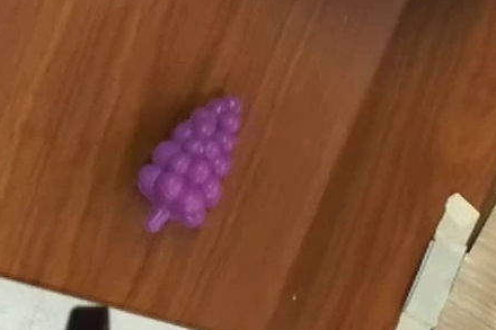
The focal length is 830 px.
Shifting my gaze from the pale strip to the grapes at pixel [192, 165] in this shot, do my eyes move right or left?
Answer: Left
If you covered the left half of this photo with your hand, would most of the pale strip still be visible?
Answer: Yes
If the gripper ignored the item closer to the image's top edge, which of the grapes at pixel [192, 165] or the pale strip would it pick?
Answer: The pale strip
